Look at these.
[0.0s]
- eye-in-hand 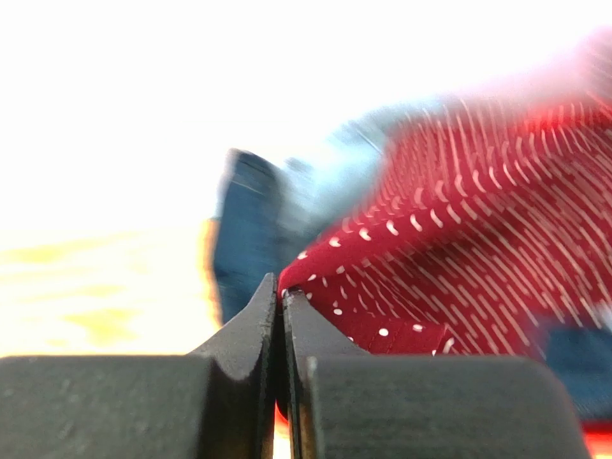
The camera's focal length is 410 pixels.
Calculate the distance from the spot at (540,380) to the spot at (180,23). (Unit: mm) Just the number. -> 367
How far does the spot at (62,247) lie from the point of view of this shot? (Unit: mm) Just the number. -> 670
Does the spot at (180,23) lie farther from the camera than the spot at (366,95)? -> no
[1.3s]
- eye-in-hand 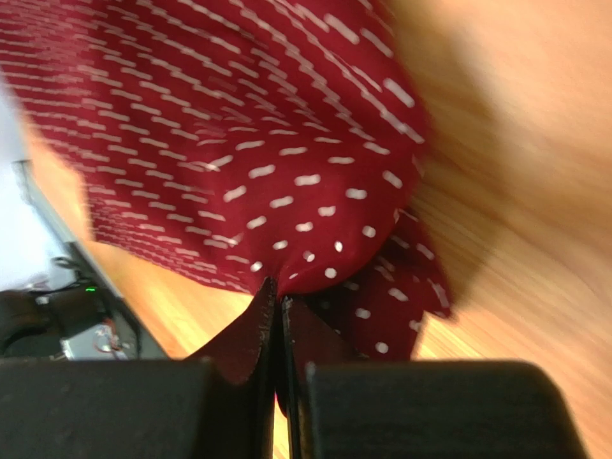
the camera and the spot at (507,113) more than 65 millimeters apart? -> yes
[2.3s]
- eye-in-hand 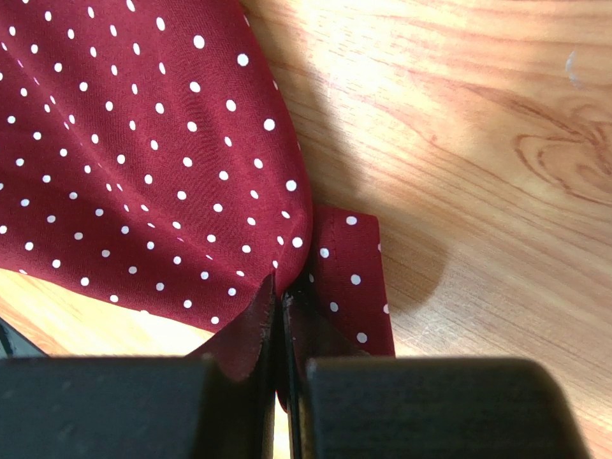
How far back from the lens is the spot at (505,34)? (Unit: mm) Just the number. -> 90
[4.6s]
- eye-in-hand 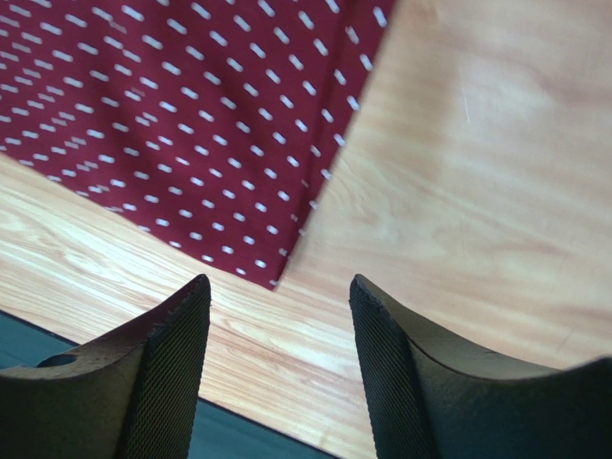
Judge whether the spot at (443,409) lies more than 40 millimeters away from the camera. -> yes
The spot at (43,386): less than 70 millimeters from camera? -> yes
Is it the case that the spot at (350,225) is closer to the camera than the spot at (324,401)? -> yes
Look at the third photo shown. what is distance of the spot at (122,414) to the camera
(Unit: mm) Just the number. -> 30
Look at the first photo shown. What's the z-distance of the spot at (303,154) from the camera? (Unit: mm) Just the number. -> 384
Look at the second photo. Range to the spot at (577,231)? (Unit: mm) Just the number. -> 135
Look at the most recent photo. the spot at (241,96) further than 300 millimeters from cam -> no
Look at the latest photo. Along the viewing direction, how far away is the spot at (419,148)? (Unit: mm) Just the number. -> 180
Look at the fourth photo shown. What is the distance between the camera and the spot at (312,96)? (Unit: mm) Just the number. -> 178
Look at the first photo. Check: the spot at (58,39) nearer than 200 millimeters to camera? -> no
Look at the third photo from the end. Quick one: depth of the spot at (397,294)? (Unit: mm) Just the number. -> 145
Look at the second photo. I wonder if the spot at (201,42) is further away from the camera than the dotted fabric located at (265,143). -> yes
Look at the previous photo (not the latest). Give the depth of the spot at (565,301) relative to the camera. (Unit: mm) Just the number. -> 115
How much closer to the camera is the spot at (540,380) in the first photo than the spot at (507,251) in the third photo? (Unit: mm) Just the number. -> 82
